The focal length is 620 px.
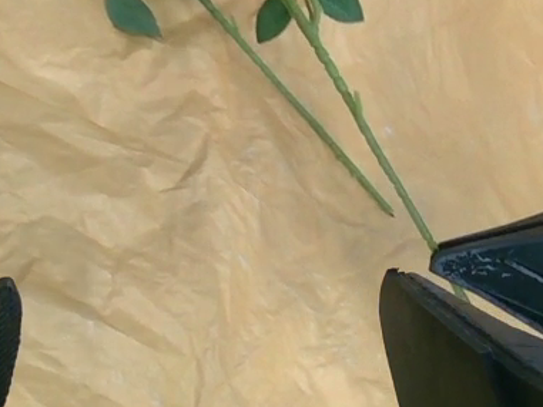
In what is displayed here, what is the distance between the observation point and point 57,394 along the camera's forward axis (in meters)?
0.285

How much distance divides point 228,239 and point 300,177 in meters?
0.076

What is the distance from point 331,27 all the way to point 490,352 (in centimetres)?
38.3

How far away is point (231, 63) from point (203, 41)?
24mm

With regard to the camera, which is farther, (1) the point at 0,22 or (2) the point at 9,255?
(1) the point at 0,22

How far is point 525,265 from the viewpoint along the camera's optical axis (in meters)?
0.324

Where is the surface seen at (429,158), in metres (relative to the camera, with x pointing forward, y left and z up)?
(0.507, -0.124, 0.036)

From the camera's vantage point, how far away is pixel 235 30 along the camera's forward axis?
0.404 meters

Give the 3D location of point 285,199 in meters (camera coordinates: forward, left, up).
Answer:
(0.413, -0.008, 0.002)

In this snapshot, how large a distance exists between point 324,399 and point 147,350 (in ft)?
0.453

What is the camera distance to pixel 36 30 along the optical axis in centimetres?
33.2

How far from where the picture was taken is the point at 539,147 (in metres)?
0.597

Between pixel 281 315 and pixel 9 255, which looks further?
pixel 281 315

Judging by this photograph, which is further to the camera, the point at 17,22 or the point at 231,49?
the point at 231,49

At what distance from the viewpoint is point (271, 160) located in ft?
1.349

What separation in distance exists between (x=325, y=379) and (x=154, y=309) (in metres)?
0.138

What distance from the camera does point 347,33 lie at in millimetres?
461

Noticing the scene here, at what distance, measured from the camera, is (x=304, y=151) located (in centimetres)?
43.0

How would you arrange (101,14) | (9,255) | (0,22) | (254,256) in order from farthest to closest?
1. (254,256)
2. (101,14)
3. (0,22)
4. (9,255)

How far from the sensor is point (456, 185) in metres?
0.522

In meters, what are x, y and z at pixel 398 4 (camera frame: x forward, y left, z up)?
(0.486, -0.096, 0.153)

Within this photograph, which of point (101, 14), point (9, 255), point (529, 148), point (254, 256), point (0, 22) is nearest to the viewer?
point (9, 255)

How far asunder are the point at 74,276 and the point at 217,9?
201 mm
